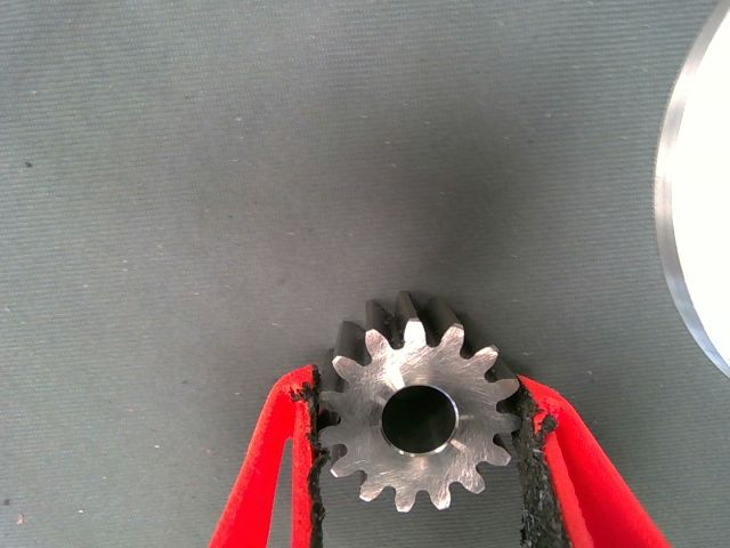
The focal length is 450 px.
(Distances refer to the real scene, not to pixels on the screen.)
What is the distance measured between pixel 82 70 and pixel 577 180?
0.11m

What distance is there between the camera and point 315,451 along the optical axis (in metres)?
0.08

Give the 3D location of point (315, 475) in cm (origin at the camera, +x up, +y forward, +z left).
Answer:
(-3.5, 7.9, 1.0)

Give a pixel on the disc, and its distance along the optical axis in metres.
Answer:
(684, 218), 0.097 metres

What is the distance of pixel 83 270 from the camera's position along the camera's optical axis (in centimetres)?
10.3

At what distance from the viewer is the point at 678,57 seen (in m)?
0.10

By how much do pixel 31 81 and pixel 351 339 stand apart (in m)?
0.09

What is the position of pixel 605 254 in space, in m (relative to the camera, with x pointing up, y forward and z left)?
(0.006, 0.105, -0.055)

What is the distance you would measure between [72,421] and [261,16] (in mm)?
107

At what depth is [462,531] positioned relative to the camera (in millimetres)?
119

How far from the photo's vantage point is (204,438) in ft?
0.37

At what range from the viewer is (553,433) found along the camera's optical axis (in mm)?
78

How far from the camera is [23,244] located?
10.1 centimetres

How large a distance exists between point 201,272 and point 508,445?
0.09 metres

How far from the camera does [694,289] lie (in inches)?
3.95
